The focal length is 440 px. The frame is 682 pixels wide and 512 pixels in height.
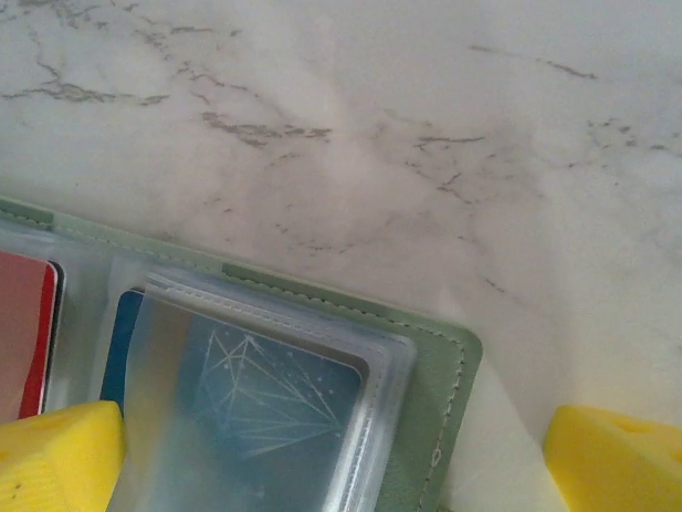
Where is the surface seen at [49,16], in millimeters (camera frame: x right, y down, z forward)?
(-70, -57, 103)

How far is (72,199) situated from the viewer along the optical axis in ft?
0.345

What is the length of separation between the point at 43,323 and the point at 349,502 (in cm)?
7.7

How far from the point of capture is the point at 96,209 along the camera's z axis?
104 mm

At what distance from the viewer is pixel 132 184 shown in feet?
0.337

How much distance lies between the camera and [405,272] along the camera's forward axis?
0.309 feet

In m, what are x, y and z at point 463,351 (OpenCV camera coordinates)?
(0.026, 0.020, 0.093)

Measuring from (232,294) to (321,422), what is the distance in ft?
0.106

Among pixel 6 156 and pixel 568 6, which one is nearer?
pixel 568 6

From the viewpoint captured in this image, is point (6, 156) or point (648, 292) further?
point (6, 156)

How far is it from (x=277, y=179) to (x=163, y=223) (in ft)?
0.098

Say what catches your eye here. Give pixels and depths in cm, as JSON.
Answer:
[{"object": "card holder", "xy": [431, 390], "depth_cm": 9.4}, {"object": "teal card", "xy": [249, 404], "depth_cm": 9.0}]

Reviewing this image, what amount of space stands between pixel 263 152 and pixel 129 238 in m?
0.039

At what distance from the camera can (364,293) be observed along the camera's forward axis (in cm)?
9.6

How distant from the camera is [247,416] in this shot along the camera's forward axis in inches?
3.54

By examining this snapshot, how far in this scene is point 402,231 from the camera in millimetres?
94

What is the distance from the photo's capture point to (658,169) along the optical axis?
85mm
